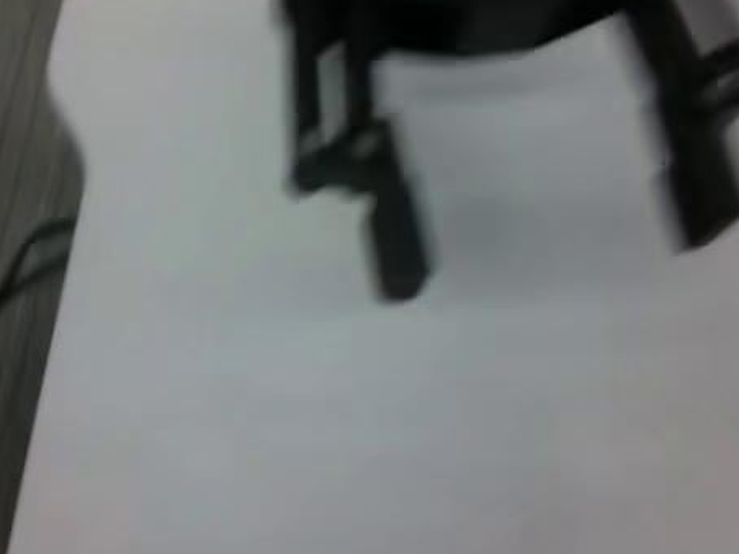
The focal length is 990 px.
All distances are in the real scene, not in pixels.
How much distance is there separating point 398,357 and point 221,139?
109 mm

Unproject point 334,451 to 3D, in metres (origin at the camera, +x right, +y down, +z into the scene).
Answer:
(-0.010, 0.051, 0.292)

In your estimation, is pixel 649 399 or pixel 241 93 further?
pixel 241 93

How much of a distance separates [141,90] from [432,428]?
0.569ft

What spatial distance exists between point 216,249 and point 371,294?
5.6 centimetres

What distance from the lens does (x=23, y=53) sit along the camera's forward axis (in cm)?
148.2

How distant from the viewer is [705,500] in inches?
10.85

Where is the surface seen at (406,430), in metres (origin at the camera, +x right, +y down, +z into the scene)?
(0.011, 0.045, 0.293)

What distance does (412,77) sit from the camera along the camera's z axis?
36.2cm

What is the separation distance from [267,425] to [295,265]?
5.6 centimetres

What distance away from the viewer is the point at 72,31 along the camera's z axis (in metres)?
0.389

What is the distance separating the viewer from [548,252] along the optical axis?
0.320 metres

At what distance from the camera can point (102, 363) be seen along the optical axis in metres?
0.313

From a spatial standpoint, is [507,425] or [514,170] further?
[514,170]

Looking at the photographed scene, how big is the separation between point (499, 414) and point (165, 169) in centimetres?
14.7

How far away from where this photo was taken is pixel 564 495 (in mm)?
279

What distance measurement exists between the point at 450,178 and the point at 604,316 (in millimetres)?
71

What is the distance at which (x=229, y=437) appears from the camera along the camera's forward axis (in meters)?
0.297

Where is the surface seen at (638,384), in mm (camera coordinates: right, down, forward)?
(79, 32, 294)

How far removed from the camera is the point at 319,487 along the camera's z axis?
0.940ft

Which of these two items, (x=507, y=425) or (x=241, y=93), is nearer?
(x=507, y=425)
